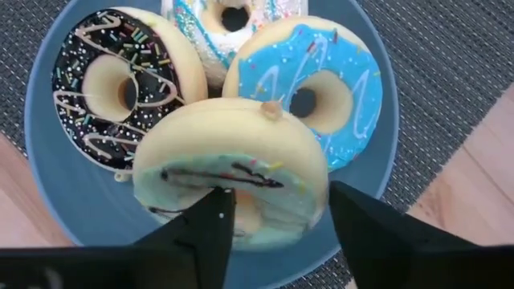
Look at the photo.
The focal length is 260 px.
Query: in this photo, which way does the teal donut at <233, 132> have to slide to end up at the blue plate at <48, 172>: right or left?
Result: left
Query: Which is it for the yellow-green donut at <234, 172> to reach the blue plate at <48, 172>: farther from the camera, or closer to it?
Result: farther
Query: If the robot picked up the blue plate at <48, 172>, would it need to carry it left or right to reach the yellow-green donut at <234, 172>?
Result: right
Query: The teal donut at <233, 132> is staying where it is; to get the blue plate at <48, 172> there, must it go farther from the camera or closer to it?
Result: closer
